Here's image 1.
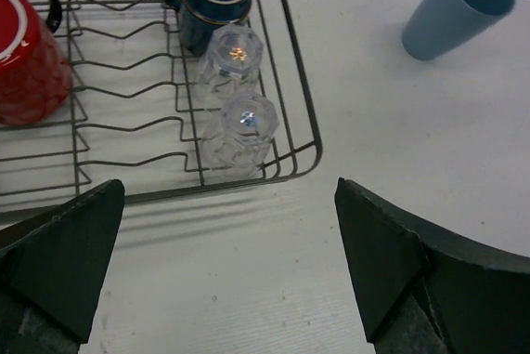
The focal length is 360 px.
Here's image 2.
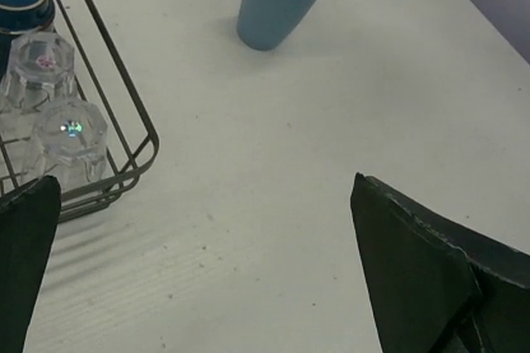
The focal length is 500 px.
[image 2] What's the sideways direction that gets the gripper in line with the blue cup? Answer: left
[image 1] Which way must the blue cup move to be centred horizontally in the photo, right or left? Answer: left
